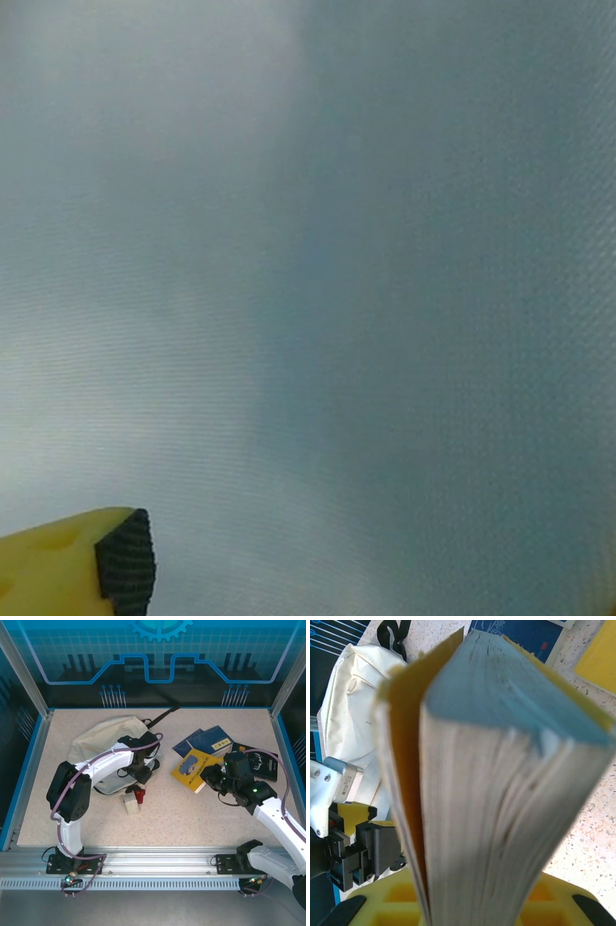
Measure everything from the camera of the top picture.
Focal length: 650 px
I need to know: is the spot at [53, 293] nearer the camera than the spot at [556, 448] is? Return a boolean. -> False
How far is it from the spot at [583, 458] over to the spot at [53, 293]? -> Roughly 11 cm.
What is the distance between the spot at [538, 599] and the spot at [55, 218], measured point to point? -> Roughly 12 cm.
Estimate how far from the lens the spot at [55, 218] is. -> Roughly 14 cm.
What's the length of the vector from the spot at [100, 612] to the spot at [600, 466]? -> Roughly 6 cm.
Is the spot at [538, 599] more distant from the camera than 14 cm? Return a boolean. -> False
